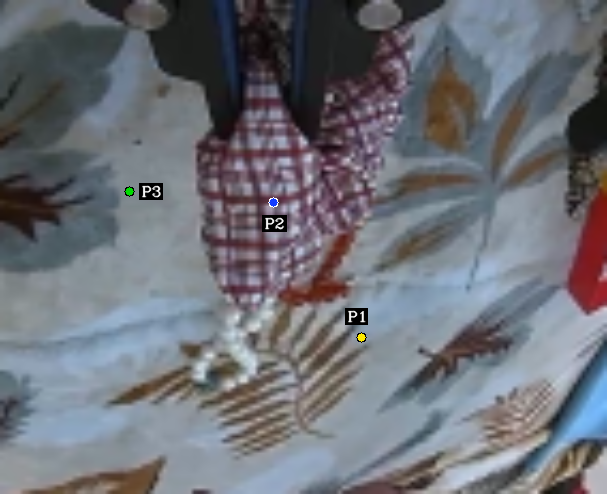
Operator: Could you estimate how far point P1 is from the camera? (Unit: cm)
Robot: 33.6
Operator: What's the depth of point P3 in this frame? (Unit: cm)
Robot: 20.2
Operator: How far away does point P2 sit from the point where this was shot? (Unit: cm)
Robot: 11.4
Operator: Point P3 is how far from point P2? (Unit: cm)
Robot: 10.6
